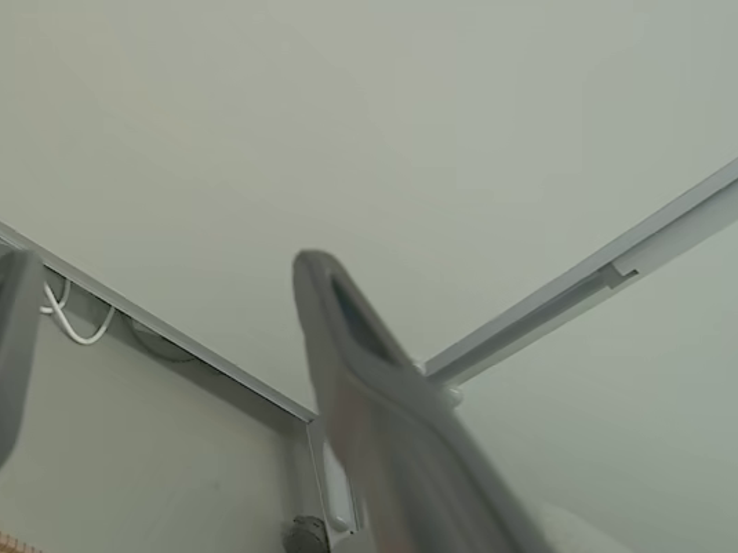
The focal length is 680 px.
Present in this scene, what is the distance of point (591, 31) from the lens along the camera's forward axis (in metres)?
0.662

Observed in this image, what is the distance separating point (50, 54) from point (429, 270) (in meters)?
0.480

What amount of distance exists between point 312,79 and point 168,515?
1.622 feet

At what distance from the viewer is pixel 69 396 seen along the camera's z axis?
712mm

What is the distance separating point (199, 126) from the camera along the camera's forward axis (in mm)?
642

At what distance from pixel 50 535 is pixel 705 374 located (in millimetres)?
826

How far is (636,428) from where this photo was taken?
1.055m

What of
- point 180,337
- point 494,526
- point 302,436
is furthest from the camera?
point 302,436

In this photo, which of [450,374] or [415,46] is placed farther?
[450,374]

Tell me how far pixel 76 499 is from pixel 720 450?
901 millimetres

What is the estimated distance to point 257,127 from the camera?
65.7 centimetres

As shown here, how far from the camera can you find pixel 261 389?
2.991 feet

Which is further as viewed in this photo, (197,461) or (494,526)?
(197,461)

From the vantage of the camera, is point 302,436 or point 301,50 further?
point 302,436

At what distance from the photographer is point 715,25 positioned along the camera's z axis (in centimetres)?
68.2

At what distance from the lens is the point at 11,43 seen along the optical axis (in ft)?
1.799

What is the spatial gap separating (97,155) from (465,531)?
65.9cm

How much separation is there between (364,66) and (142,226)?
11.38 inches

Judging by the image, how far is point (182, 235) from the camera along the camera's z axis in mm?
725

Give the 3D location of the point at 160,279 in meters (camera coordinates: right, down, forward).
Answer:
(-0.239, 0.005, 0.760)

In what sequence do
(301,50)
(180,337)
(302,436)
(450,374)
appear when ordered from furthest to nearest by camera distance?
1. (302,436)
2. (450,374)
3. (180,337)
4. (301,50)

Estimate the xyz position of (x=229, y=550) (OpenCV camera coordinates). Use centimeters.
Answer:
(-15.9, 31.6, 78.1)

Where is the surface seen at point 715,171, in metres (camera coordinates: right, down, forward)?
(0.351, -0.112, 0.796)
